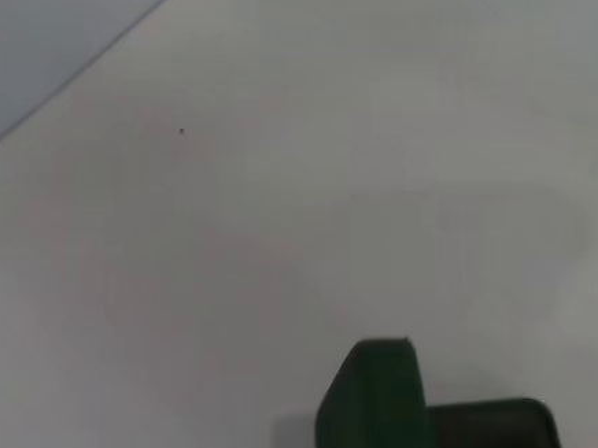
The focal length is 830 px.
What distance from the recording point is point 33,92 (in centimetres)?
39.9

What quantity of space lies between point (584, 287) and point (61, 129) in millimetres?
247

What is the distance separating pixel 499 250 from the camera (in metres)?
0.35

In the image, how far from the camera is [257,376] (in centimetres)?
32.6

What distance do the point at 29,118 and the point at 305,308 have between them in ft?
0.57

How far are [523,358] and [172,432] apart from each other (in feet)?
0.44

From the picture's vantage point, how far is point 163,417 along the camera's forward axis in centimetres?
32.0

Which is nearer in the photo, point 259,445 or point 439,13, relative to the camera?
point 259,445

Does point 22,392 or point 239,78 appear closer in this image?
point 22,392

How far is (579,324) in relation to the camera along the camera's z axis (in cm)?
32.9

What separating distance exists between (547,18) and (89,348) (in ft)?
0.89

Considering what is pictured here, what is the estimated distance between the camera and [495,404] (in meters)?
0.31

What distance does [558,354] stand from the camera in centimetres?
32.3

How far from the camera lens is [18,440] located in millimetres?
318

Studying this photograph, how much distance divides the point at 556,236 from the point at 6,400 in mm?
231

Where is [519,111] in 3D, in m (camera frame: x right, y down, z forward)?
(0.100, -0.052, 0.389)

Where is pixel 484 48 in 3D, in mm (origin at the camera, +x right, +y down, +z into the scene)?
(90, -86, 412)

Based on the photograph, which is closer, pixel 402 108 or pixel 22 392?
pixel 22 392

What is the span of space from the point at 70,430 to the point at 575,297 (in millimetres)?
201

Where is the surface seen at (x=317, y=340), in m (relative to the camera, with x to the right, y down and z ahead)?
(0.007, 0.046, 0.333)

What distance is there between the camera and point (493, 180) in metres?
0.37
